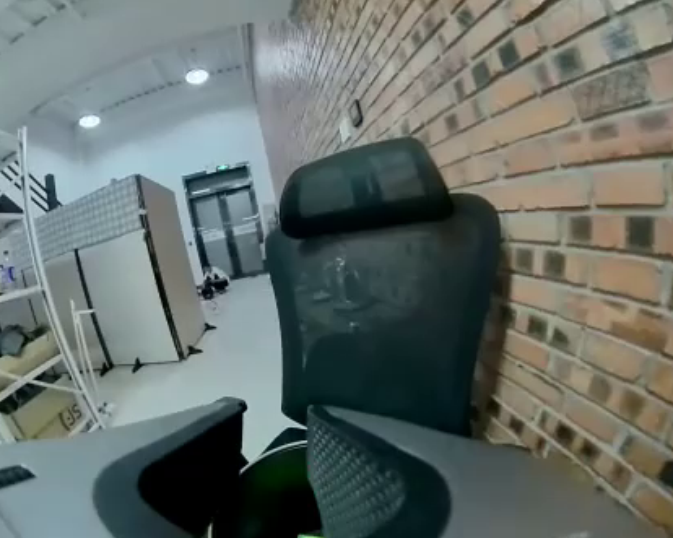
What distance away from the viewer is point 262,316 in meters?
3.066

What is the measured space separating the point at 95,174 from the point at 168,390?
589.3 centimetres

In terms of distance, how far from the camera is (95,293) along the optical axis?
162.5 cm

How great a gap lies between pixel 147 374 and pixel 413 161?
8.461ft

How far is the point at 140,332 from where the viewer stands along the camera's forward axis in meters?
1.825

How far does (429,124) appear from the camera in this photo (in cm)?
58.3

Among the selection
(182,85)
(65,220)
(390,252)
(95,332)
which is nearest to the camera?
(390,252)

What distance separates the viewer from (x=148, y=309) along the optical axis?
5.913 feet

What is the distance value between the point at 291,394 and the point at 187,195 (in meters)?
5.412

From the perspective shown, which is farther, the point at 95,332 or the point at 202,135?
the point at 202,135

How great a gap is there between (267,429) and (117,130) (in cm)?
678.4

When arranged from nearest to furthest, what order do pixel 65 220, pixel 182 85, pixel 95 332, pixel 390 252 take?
pixel 390 252
pixel 65 220
pixel 95 332
pixel 182 85

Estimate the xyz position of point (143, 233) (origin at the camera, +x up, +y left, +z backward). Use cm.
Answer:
(32.8, 160.9, -165.9)

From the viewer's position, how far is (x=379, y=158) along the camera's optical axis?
1.518 ft

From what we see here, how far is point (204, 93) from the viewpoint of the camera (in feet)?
14.016

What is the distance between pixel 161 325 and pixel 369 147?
2.313 meters

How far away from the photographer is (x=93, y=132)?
143.34 inches

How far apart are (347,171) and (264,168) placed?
503.8cm

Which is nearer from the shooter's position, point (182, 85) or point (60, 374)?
point (60, 374)

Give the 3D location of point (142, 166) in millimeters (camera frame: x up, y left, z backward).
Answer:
(2416, 4222, -4180)

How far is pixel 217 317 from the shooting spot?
324.9cm

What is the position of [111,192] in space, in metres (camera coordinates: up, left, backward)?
(0.707, 1.897, -1.511)

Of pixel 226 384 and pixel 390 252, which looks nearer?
pixel 390 252
